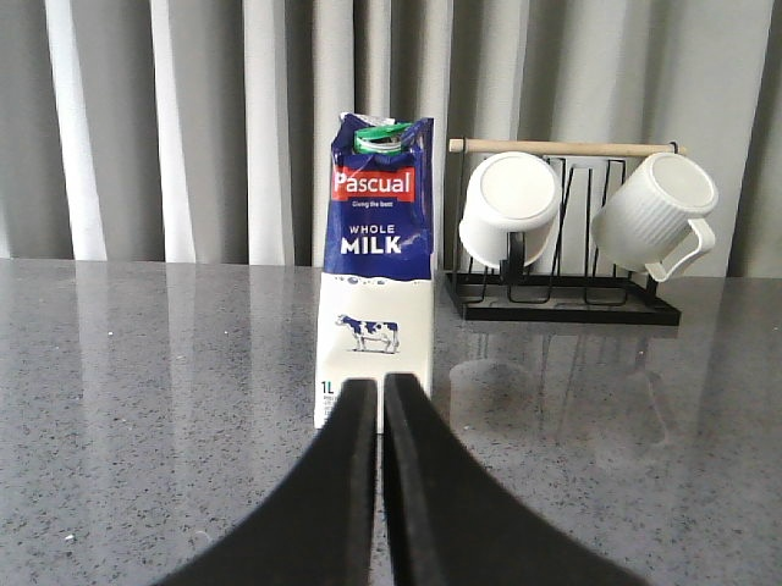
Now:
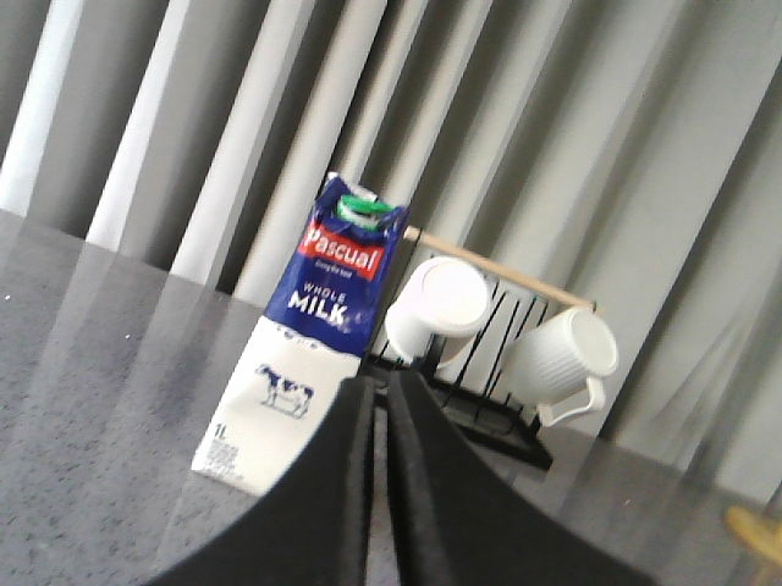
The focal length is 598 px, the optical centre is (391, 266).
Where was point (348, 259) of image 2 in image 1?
[384, 189]
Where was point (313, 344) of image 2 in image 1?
[379, 281]
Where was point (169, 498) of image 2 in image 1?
hidden
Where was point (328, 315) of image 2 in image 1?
[383, 249]
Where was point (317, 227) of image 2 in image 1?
[340, 170]
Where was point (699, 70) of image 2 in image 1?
out of view
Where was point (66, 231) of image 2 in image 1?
[145, 259]
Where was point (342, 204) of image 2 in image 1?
[359, 139]
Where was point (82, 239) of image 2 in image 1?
[162, 262]
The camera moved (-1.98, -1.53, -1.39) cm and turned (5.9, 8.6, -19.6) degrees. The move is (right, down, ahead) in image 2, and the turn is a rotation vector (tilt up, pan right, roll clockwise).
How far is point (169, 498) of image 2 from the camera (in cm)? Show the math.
In image 1: hidden, so can't triangulate
Estimated depth ≈ 34.8 cm
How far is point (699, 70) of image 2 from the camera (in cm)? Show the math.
In image 1: out of view, so can't triangulate
Estimated depth ≈ 78.9 cm
